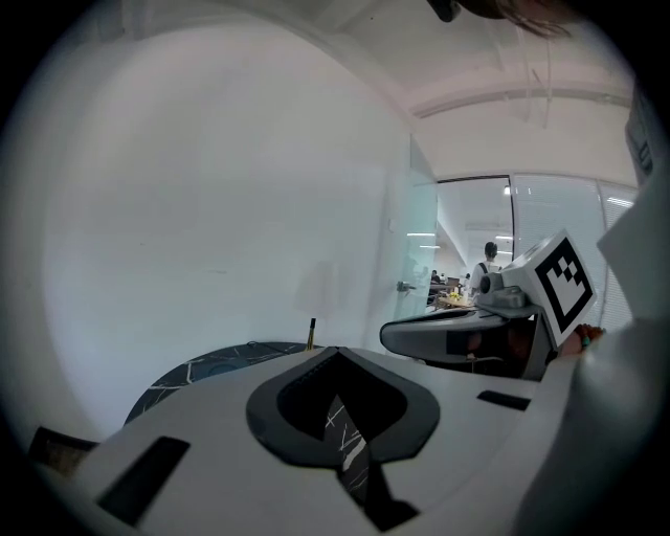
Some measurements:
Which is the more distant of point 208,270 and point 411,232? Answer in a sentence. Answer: Point 411,232 is further away.
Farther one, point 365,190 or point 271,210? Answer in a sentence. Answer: Point 365,190, it's more distant.
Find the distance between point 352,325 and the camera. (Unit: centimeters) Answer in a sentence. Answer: I'd say 97.7 centimeters.
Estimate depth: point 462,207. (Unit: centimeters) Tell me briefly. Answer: 201.7 centimeters, roughly.
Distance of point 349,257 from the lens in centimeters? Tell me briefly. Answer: Around 88.7 centimeters.
